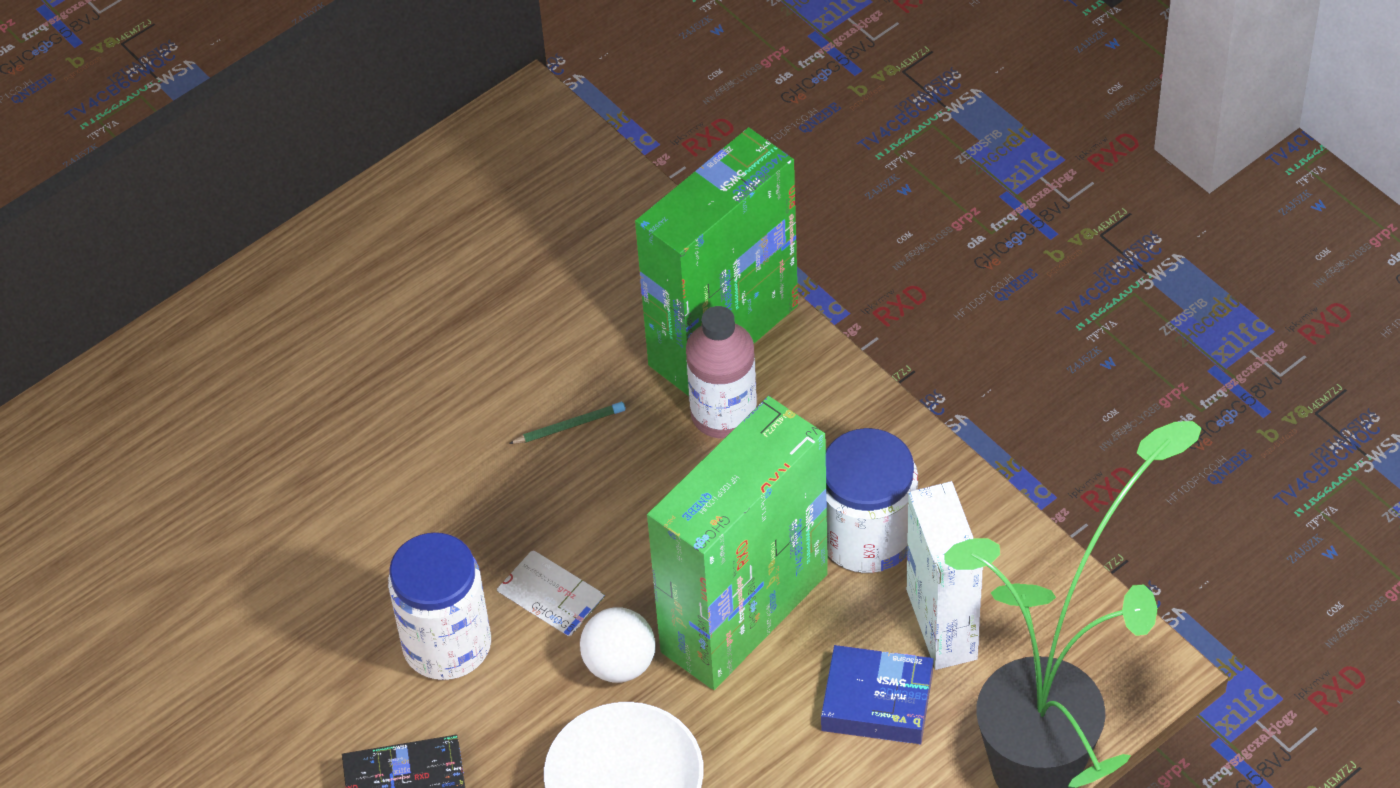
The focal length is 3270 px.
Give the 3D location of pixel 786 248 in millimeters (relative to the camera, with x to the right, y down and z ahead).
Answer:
(81, -137, 3072)

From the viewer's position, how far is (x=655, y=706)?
9.535ft

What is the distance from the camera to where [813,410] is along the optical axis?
3.088 m

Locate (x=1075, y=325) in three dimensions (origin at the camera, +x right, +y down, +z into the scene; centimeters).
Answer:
(47.8, -8.7, 415.9)

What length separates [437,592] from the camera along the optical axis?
2.832 metres

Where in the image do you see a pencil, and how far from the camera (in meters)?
(570, 423), 3.080 meters

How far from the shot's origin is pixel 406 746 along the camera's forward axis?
2868mm

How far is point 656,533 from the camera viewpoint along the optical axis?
276.9 cm

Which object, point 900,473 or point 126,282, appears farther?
point 126,282

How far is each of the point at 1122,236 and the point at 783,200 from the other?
4.314 feet

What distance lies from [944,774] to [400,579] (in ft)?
1.654

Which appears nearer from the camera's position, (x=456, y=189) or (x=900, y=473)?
(x=900, y=473)

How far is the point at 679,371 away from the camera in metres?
3.082

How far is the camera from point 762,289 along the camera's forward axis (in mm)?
3083

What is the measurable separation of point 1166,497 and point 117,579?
58.53 inches

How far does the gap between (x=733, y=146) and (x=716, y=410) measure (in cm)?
24.7

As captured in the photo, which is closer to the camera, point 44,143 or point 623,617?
point 623,617

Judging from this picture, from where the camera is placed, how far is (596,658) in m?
2.880
